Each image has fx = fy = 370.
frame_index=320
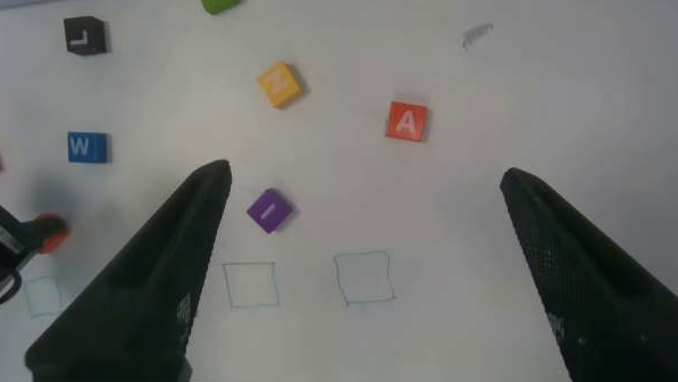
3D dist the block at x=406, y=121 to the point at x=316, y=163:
8.8 centimeters
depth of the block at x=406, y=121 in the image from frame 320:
30.9 centimeters
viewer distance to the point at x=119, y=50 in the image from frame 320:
35.0 centimeters
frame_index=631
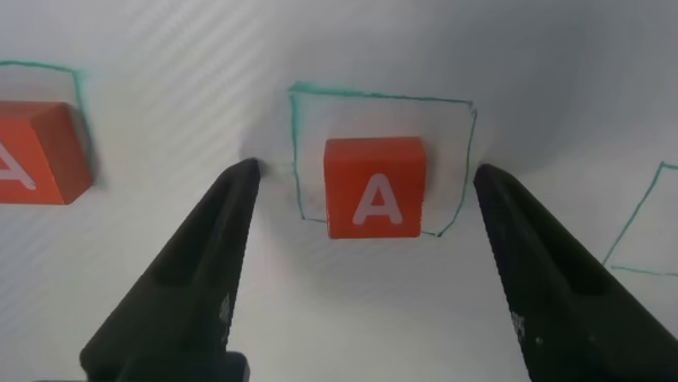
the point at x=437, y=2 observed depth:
9.8 centimeters
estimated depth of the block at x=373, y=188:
11.0 centimeters
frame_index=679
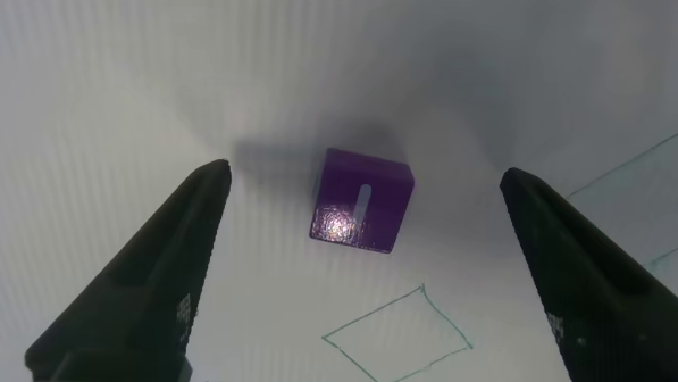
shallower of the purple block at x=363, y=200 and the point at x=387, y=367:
The purple block at x=363, y=200
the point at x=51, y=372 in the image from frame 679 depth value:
6.2 centimeters
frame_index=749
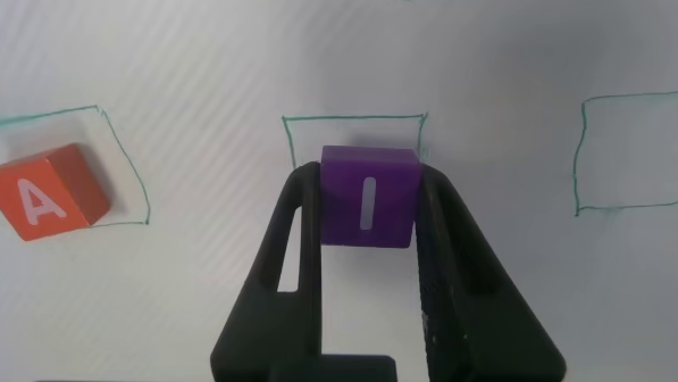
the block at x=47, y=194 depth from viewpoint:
13.3 centimeters
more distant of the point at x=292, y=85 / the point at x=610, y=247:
The point at x=610, y=247
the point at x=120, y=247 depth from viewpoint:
16.0 centimeters
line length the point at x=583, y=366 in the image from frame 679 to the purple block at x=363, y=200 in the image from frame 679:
7.1 centimeters
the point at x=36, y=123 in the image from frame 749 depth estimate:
13.6 centimeters
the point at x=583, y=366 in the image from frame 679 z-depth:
8.4 centimeters
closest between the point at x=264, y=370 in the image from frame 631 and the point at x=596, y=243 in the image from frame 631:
The point at x=596, y=243 in the image from frame 631
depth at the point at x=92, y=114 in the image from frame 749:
13.5 centimeters
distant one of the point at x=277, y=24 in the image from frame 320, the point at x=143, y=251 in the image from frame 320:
The point at x=277, y=24 in the image from frame 320
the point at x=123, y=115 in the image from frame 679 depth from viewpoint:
12.6 centimeters
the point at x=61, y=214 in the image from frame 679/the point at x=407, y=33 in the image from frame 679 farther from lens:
The point at x=61, y=214 in the image from frame 679
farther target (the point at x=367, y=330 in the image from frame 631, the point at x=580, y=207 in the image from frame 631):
The point at x=367, y=330 in the image from frame 631
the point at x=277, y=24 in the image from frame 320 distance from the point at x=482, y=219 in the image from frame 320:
25.1 centimeters
